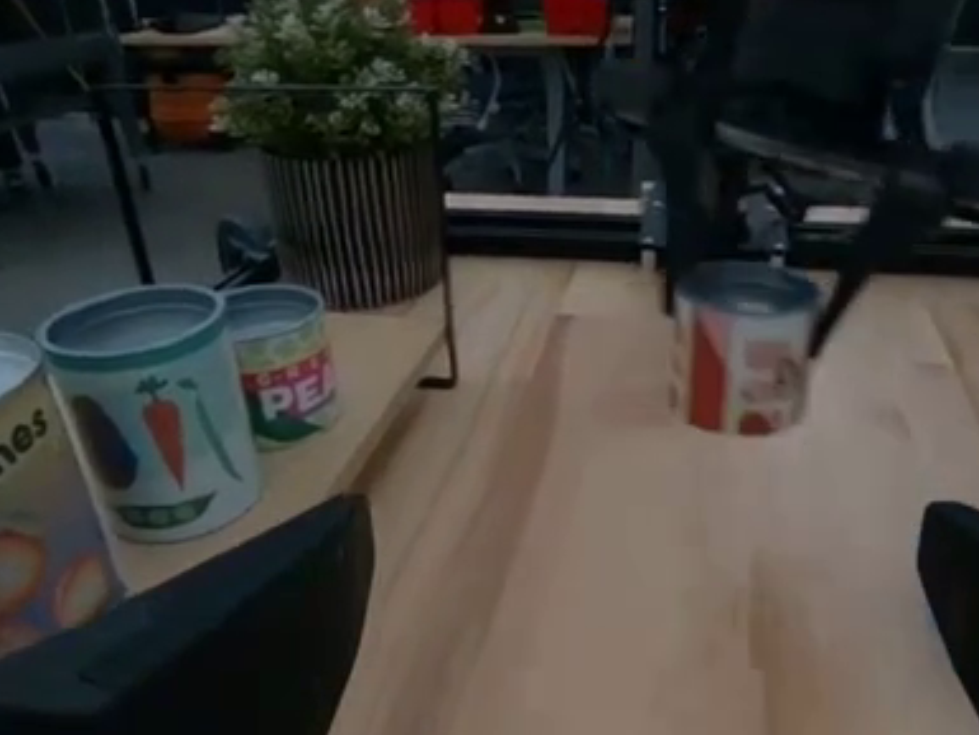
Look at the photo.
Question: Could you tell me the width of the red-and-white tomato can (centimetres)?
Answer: Roughly 5.7 centimetres.

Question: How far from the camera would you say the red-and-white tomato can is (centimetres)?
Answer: Approximately 36.1 centimetres.

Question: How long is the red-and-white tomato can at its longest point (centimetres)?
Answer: It comes to about 8.0 centimetres.

